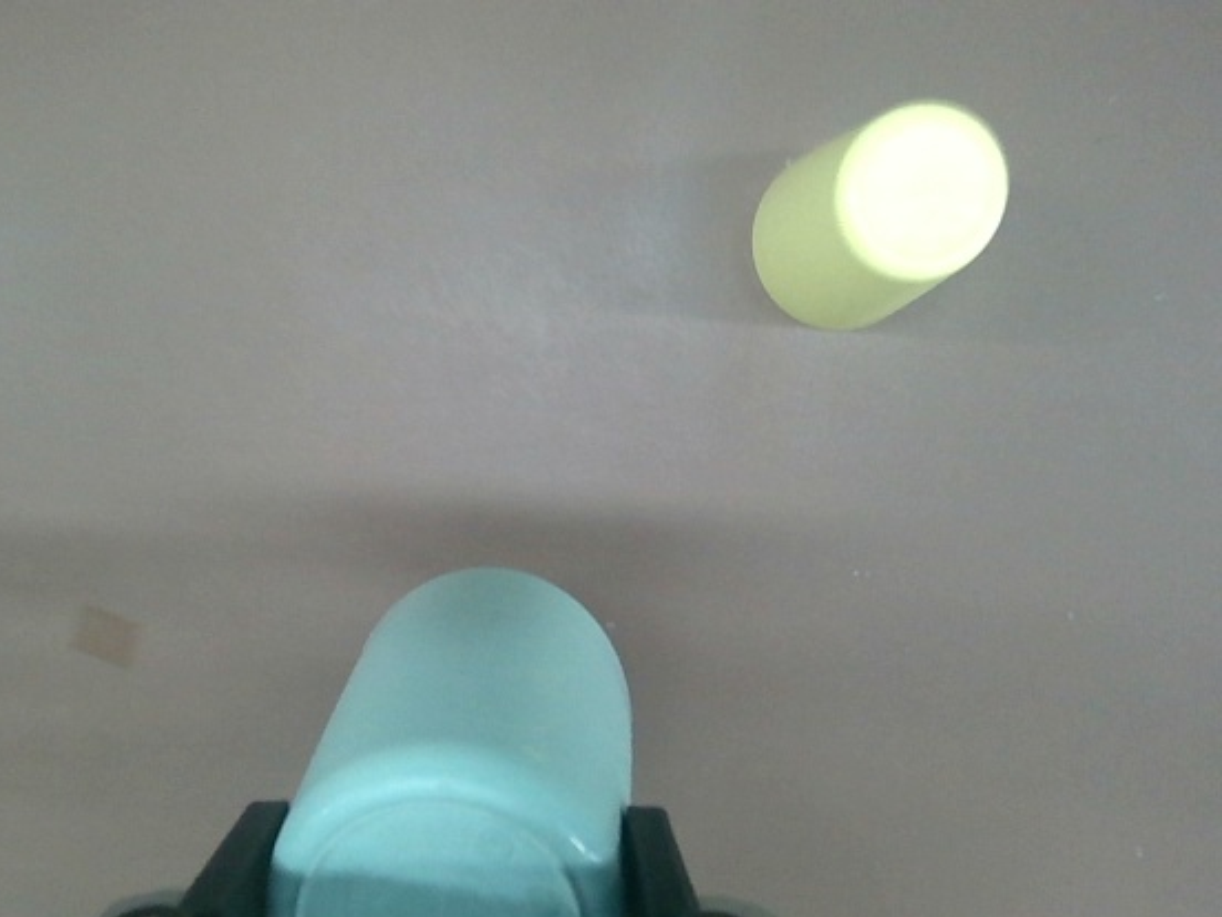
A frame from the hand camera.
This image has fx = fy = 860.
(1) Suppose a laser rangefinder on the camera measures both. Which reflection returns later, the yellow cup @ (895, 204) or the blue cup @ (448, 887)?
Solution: the yellow cup
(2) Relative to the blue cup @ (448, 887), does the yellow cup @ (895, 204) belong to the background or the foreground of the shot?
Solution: the background
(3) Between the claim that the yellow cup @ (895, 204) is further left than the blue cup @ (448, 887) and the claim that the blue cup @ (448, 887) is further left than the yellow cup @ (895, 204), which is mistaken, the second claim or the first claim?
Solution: the first claim
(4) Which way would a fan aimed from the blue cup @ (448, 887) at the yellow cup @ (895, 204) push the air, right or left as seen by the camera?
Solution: right
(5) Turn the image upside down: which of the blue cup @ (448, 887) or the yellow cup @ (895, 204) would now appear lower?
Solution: the yellow cup
